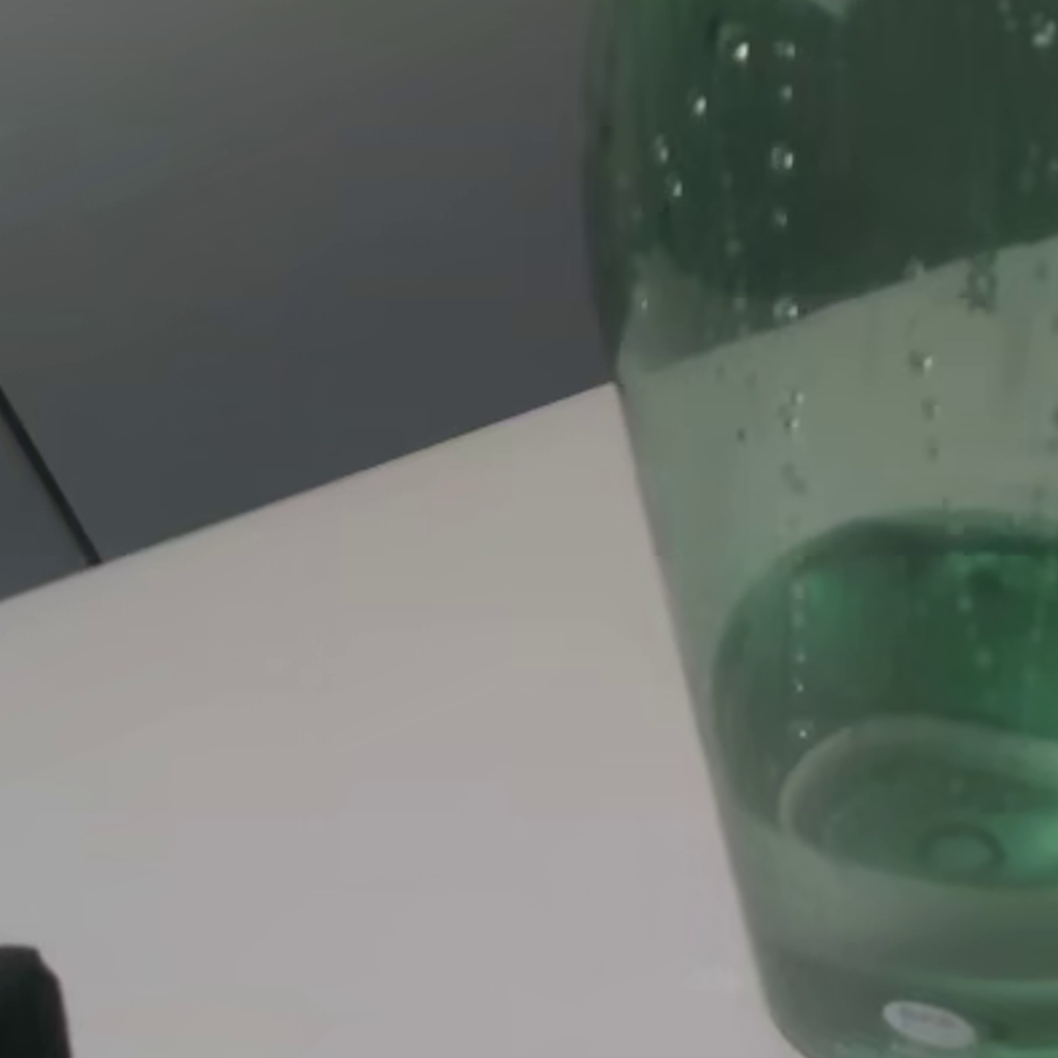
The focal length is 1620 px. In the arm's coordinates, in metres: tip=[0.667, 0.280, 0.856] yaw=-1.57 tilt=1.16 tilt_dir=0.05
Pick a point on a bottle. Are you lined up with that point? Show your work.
Bottle: at (992, 157)
Going straight down, the gripper lands: below the image
Error right in the image ≈ 0.038 m
Error up in the image ≈ 0.049 m
Image right, in the arm's axes = (cos(yaw), sin(yaw)) = (cos(-1.57), sin(-1.57)) = (0.001, -1.000)
Image up, in the arm's axes = (-sin(yaw), cos(yaw)) = (1.000, 0.001)
Move = error right × image right + error up × image up = 0.038 × (0.001, -1.000) + 0.049 × (1.000, 0.001) = (0.049, -0.038) m
Target = tip + move = (0.667, 0.280) + (0.049, -0.038) = (0.716, 0.242) m
Distance to move = √(0.049² + (-0.038)²) = 0.062 m
Lined up (within 0.02 m)? 0.062 ≥ 0.02, so no
